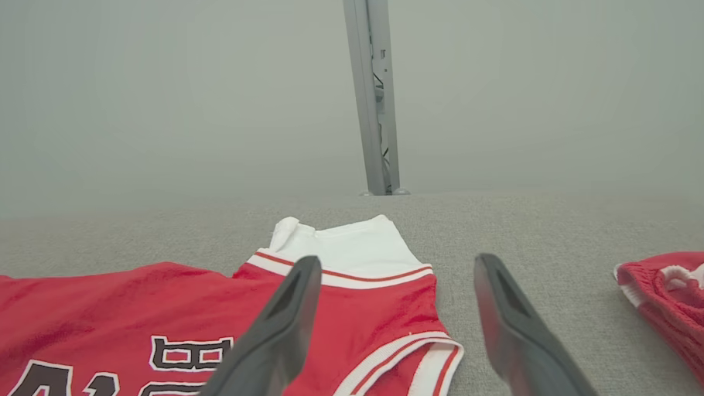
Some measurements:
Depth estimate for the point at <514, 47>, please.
~67.6 centimetres
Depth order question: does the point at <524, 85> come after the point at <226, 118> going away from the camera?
no
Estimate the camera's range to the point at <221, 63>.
~77.1 centimetres
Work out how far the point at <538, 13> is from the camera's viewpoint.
~64.9 centimetres
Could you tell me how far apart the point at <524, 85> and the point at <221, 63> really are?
~57.2 centimetres
